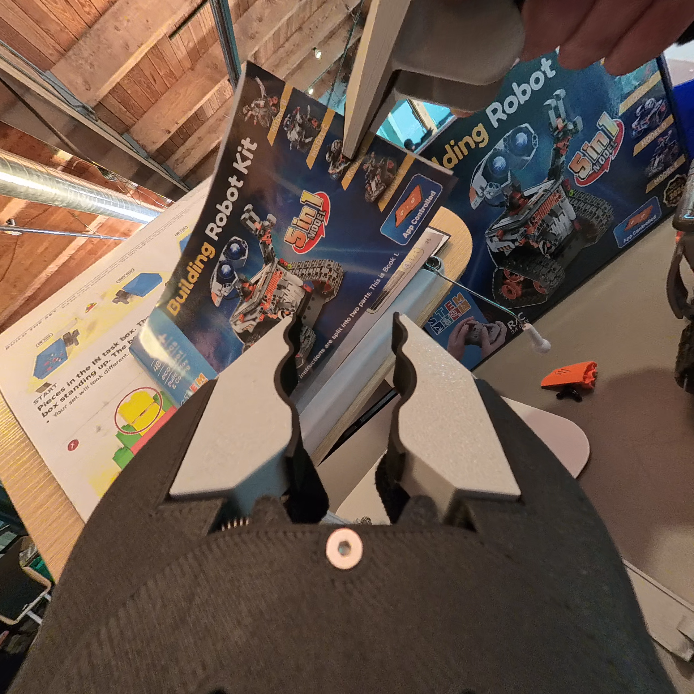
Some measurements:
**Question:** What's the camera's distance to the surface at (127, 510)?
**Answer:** 58 millimetres

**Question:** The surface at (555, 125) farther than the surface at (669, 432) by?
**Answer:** 78 millimetres

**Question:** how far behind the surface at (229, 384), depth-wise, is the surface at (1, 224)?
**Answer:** 2388 millimetres

